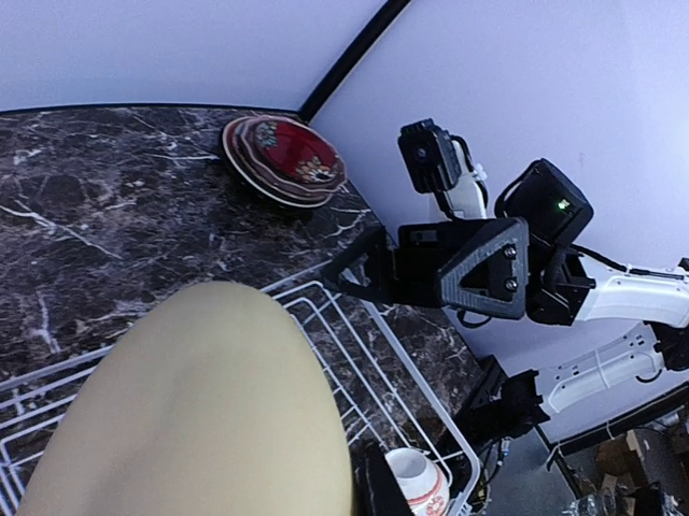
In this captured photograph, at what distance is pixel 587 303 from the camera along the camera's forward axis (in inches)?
12.23

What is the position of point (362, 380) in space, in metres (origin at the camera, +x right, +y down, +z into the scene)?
(0.037, 0.166, 0.490)

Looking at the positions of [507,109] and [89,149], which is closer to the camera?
[89,149]

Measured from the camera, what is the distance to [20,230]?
0.303 meters

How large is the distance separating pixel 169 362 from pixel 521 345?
781 millimetres

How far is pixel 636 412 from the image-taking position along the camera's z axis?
550mm

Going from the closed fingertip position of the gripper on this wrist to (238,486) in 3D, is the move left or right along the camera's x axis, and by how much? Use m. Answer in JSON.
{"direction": "left", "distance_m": 0.019}

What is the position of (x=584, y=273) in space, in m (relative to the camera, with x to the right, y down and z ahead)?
(0.255, 0.014, 0.321)

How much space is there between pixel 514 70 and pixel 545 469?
2.723 ft

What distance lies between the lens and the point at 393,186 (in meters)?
0.805

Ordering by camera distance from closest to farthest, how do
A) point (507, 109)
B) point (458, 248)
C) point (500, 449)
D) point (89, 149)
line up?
point (458, 248)
point (89, 149)
point (500, 449)
point (507, 109)

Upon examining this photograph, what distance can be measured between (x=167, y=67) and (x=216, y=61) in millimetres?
97

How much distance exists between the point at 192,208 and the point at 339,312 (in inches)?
10.04

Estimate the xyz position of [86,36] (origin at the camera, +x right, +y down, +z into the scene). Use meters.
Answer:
(-0.352, -0.316, 0.372)

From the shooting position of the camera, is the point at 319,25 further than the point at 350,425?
Yes

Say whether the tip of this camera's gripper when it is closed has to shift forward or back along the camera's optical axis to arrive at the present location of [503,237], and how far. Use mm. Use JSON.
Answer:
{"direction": "forward", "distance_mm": 118}

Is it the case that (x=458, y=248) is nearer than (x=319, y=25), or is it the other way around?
(x=458, y=248)

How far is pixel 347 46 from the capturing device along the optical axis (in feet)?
2.469

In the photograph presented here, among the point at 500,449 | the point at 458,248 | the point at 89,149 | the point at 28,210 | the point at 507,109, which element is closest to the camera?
the point at 458,248

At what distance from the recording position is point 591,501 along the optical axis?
0.575m

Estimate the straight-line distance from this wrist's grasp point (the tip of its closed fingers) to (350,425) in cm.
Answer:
37.8

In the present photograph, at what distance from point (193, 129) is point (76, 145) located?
211mm

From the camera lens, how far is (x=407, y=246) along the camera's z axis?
1.014 feet

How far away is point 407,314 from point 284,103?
21.94 inches

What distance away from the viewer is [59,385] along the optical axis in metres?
0.261

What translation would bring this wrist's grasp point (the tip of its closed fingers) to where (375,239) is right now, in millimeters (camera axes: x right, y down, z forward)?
(30, -71, 206)

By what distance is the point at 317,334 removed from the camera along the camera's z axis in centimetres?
49.2
